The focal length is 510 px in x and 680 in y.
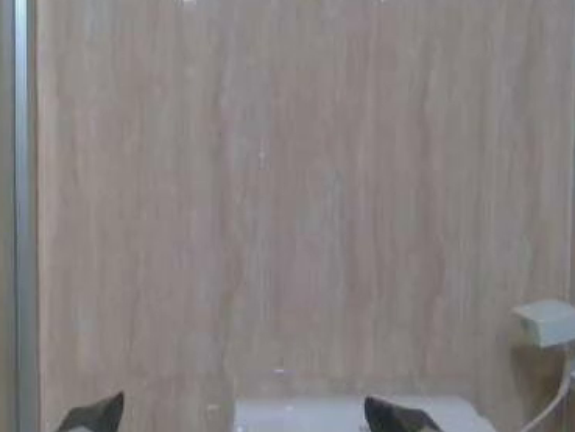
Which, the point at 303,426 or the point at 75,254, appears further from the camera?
the point at 75,254

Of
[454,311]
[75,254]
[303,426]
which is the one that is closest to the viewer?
[303,426]

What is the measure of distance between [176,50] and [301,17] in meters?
0.247

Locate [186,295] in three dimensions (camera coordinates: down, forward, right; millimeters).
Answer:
(115, 937, -196)

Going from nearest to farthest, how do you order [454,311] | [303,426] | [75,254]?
[303,426]
[75,254]
[454,311]

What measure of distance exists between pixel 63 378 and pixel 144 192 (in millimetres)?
308

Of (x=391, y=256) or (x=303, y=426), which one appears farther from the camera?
(x=391, y=256)

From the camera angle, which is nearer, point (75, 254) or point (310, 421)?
point (310, 421)

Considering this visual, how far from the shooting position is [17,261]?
34.22 inches

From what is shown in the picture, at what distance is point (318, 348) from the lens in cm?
96.9

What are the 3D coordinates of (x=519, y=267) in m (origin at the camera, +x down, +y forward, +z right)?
(0.078, 1.035, 0.448)

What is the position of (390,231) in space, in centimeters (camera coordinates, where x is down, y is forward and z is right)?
(2.5, 99.8, 19.4)

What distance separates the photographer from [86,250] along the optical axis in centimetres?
91.8

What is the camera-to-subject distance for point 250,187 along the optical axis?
3.162ft

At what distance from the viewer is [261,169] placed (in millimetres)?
969

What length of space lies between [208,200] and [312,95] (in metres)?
0.252

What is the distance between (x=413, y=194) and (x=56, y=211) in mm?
689

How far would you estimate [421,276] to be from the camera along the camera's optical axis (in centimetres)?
100.4

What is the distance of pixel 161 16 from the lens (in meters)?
0.966

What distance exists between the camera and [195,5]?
0.974m

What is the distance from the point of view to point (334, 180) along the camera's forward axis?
98.7 cm

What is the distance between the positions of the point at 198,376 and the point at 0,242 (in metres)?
0.407

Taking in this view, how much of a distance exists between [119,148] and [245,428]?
0.459 metres
